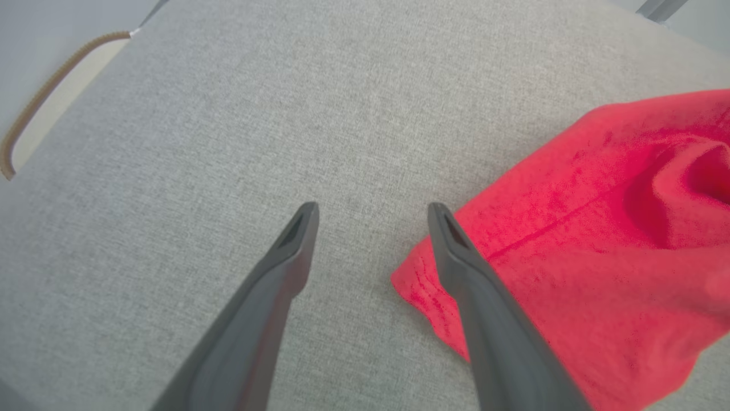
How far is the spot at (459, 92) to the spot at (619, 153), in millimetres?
98
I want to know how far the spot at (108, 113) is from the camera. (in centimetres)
15.6
